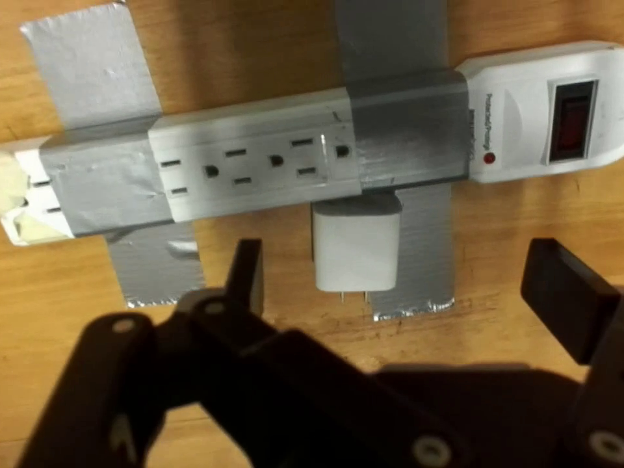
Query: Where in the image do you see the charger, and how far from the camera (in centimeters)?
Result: <357, 250>, 22.4 cm
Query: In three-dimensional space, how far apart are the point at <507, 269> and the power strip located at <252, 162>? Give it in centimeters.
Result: It comes to 15.7 cm.
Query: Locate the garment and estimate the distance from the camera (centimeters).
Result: The camera can't see the garment from here.
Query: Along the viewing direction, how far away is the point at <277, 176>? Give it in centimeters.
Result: The point at <277, 176> sits about 20.9 cm away.
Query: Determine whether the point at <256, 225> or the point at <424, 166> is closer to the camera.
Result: The closer one is the point at <424, 166>.
